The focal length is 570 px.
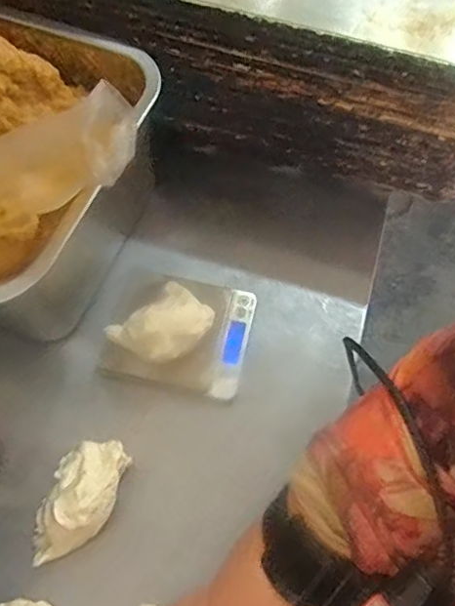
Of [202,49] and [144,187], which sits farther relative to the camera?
[144,187]

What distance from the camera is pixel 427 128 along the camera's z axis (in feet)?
1.63

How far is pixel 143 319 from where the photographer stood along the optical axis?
1.578 feet

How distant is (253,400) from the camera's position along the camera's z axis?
1.675 ft

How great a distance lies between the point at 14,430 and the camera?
22.75 inches

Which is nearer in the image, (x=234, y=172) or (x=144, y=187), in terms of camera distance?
(x=144, y=187)

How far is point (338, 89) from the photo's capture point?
0.49m

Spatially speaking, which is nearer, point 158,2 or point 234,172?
point 158,2

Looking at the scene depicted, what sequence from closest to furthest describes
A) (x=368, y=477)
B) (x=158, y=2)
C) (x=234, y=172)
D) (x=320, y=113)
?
(x=368, y=477), (x=158, y=2), (x=320, y=113), (x=234, y=172)

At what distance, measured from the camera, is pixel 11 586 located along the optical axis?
0.47 meters

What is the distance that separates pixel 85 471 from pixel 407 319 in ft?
3.65

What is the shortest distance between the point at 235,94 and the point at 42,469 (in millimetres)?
384

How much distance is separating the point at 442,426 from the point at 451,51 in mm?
348

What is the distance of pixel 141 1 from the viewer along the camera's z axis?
1.567ft

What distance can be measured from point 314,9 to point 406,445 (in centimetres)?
39.1

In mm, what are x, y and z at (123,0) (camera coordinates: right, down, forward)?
(-89, -260, 483)

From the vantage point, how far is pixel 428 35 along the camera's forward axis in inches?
18.84

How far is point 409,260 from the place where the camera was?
1.42 m

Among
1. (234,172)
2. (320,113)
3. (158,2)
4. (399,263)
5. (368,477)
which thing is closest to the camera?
(368,477)

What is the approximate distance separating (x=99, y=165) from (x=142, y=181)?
217 millimetres

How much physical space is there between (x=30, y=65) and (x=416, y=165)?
36.2 centimetres

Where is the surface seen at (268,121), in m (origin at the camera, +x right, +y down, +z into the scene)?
(0.041, -0.182, 0.560)

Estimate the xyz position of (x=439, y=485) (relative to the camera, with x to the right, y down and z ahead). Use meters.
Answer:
(0.104, 0.089, 0.279)
